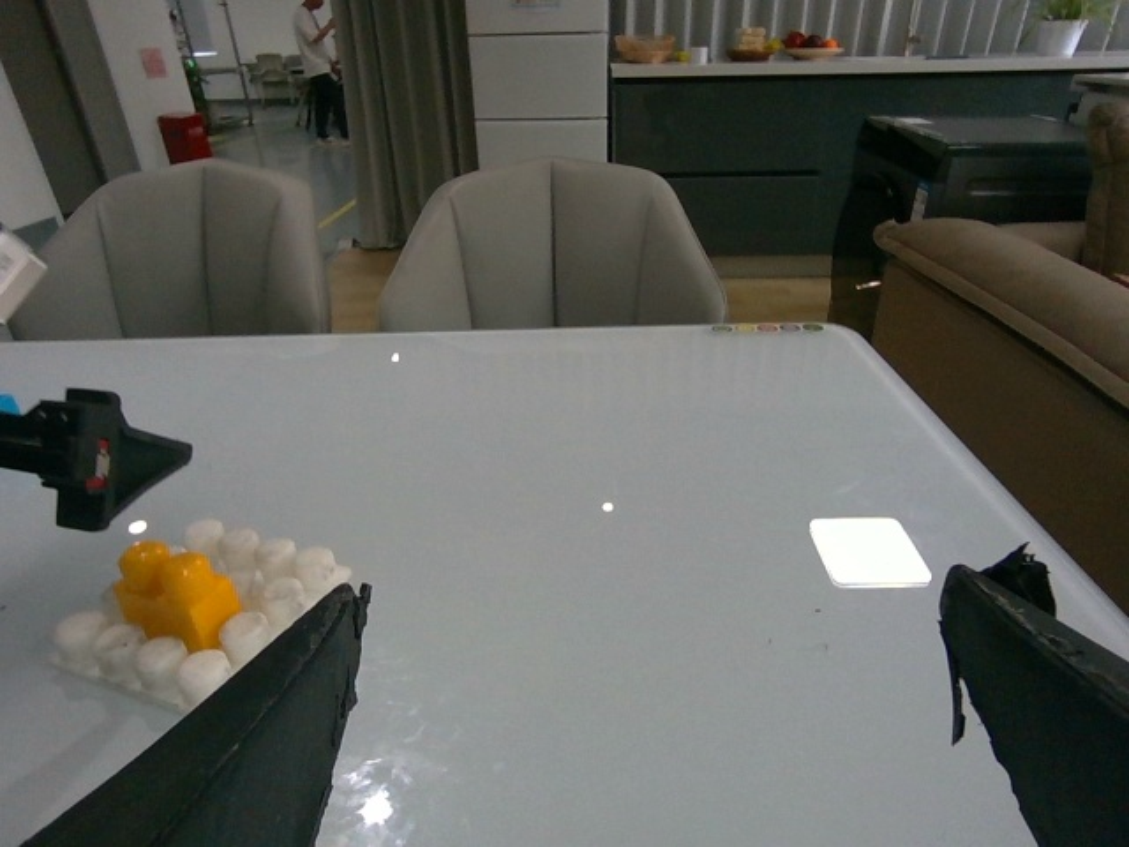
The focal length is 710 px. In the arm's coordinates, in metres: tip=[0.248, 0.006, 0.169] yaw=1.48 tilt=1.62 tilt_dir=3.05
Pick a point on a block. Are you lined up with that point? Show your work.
Block: pixel (173, 592)
Spot straight below the gripper: below the picture
Offset right in the picture ≈ -0.235 m
Offset up in the picture ≈ 0.228 m
Picture right, in the arm's axes = (cos(yaw), sin(yaw)) = (cos(1.48), sin(1.48)) = (0.091, 0.996)
Picture up, in the arm's axes = (-sin(yaw), cos(yaw)) = (-0.996, 0.091)
Move = offset right × picture right + offset up × picture up = -0.235 × (0.091, 0.996) + 0.228 × (-0.996, 0.091) = (-0.248, -0.213) m
Target = tip + move = (0.248, 0.006) + (-0.248, -0.213) = (0.000, -0.207) m
Length of the move = √((-0.248)² + (-0.213)²) = 0.327 m
Lined up (within 0.02 m)? 0.327 ≥ 0.02, so no
